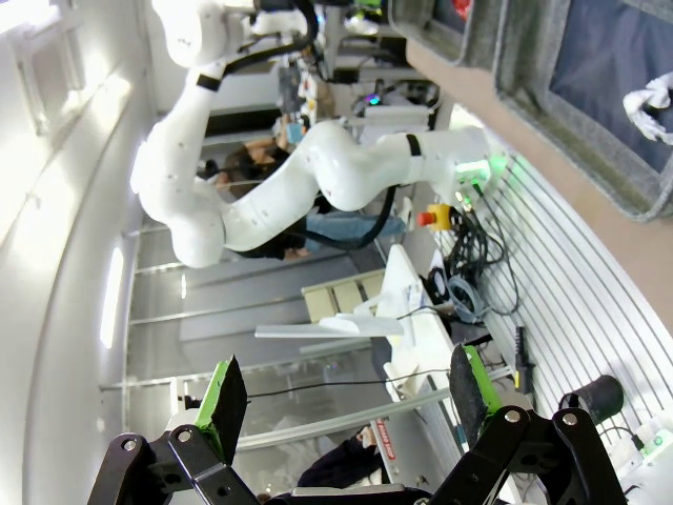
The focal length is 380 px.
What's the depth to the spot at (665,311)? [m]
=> 0.309 m
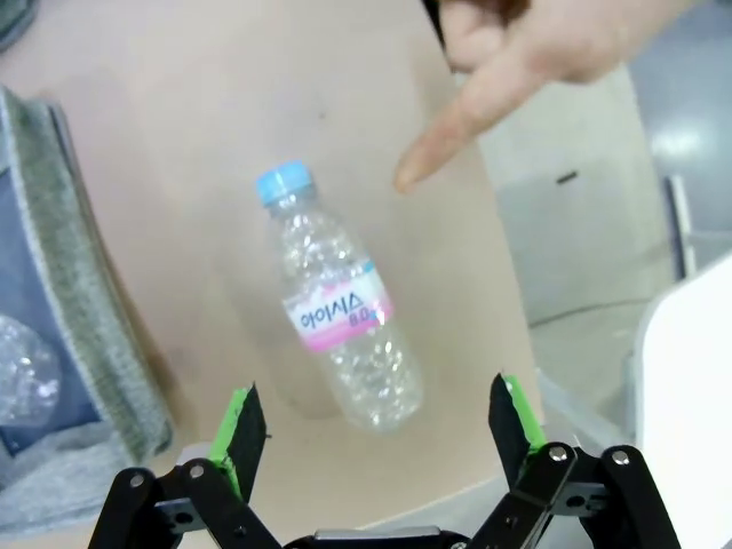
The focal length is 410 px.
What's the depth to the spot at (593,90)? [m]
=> 1.147 m
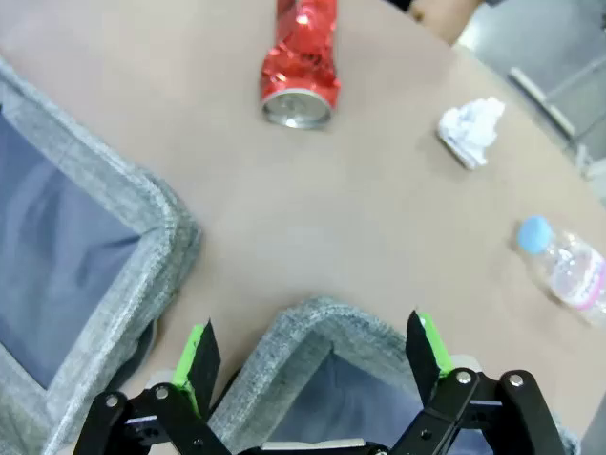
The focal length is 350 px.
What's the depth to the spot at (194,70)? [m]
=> 0.264 m
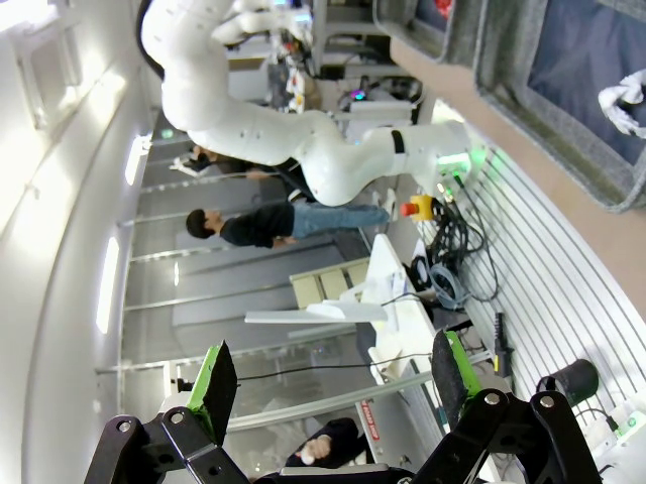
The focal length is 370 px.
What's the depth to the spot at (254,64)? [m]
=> 3.147 m
